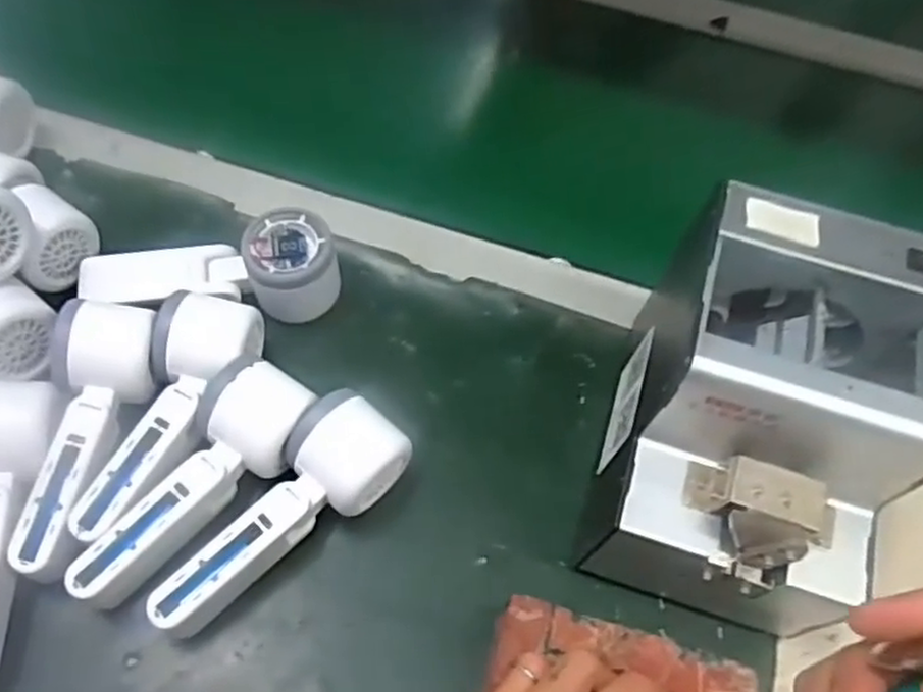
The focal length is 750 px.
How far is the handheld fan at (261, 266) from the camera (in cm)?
48.6
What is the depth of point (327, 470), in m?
0.391
